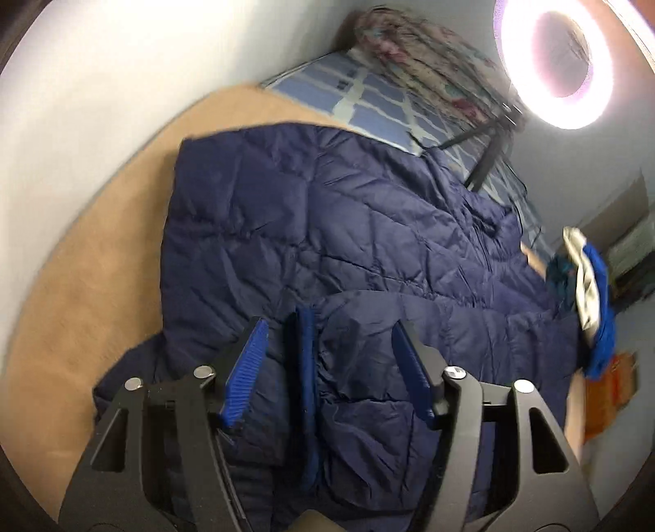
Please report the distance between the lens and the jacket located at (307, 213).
20.4 cm
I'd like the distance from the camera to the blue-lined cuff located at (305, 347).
14.4 cm
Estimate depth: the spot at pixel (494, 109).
73.1 cm
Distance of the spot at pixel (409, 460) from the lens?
13.0 cm
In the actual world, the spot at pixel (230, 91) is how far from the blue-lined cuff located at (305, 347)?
35.0 cm
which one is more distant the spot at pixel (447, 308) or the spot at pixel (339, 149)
The spot at pixel (339, 149)
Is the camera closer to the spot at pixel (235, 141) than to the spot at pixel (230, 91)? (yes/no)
Yes
